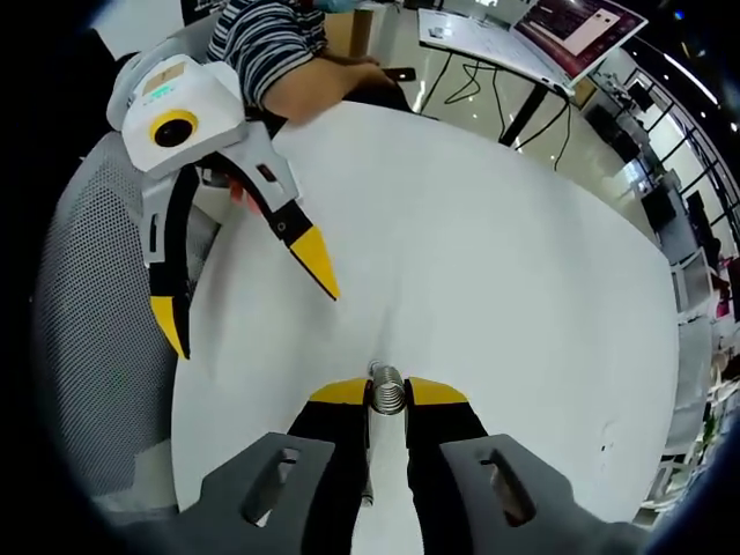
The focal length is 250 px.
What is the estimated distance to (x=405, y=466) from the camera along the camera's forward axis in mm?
169

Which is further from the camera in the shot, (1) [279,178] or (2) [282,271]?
(2) [282,271]

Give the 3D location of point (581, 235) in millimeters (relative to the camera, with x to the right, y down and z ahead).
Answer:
(331, -64, 298)

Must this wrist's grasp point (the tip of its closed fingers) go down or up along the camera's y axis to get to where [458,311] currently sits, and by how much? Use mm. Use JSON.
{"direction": "up", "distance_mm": 25}

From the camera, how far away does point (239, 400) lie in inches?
6.78

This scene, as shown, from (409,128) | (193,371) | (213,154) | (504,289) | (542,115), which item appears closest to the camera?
(213,154)

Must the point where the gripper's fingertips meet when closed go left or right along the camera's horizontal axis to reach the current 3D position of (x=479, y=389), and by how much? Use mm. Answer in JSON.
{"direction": "right", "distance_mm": 92}

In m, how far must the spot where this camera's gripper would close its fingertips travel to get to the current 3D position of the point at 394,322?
0.094

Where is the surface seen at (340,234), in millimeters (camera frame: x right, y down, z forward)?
(-39, -40, 241)

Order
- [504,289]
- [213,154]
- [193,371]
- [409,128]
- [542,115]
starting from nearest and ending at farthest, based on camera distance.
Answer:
[213,154]
[193,371]
[504,289]
[409,128]
[542,115]

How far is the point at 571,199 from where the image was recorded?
0.324 meters

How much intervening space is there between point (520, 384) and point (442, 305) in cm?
12.6

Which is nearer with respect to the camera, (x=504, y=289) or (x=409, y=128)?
(x=504, y=289)

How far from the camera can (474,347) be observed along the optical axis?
0.218 m

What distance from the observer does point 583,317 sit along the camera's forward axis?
0.812 feet

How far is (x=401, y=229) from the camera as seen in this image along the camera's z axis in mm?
252

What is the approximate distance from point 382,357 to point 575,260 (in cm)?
31.0

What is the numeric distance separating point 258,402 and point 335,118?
371 mm

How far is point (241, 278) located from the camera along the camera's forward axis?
0.212 meters

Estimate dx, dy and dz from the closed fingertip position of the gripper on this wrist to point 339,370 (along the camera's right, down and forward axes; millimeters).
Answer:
(-38, 21, 71)

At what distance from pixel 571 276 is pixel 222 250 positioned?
437mm

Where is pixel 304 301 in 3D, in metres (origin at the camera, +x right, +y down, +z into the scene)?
(-0.067, 0.024, 0.213)

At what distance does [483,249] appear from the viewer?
25.8 cm

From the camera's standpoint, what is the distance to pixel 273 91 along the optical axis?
0.244m

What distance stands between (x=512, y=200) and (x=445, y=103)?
107.4 centimetres

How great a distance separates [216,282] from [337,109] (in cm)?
30.3

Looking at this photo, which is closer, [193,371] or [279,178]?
[279,178]
